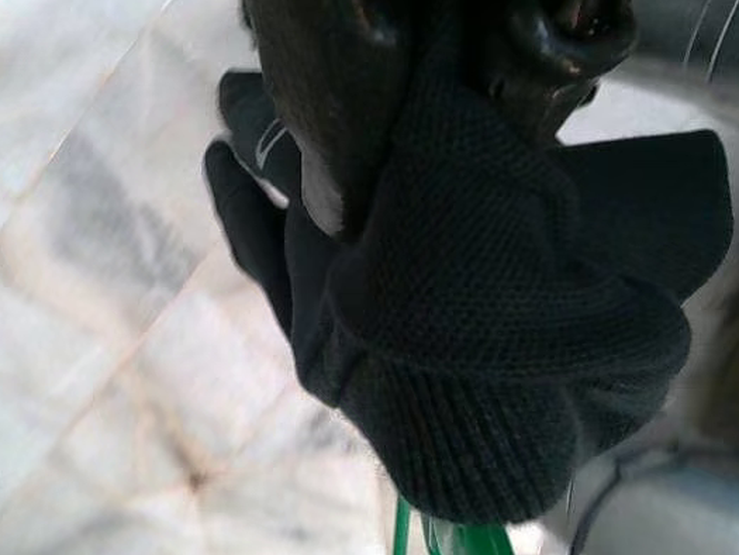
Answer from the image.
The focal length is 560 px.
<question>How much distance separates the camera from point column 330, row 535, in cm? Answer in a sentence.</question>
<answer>Along the camera's viewing axis, point column 330, row 535 is 100 centimeters out.</answer>
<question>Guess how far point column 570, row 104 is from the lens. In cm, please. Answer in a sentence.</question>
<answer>The camera is separated from point column 570, row 104 by 6 centimeters.</answer>
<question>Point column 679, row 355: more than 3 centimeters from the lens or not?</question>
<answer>yes</answer>
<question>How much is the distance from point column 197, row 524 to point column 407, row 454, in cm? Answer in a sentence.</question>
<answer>Going straight from point column 197, row 524 to point column 407, row 454 covers 102 centimeters.</answer>
